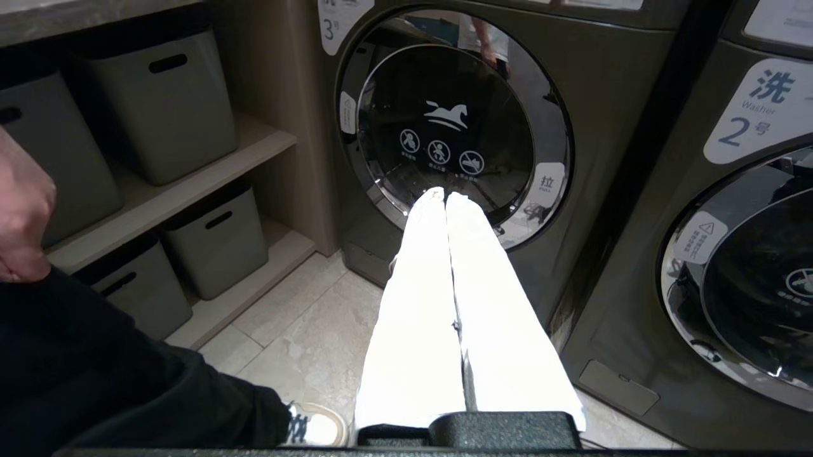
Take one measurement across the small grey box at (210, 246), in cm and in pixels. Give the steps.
True size ≈ 24.0 cm
Edges: (180, 266), (258, 215)
Apparent size = √((258 - 180)² + (266 - 215)²) = 93 px
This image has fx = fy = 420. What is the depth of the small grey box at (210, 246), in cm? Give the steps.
Depth = focal length × true size / apparent size = 420 × 24.0 / 93 = 108.4 cm
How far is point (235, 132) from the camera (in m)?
1.027
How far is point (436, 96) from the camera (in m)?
0.812
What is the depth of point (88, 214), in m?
0.815
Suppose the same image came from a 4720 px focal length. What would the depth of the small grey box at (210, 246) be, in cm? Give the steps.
Depth = focal length × true size / apparent size = 4720 × 24.0 / 93 = 1218.1 cm
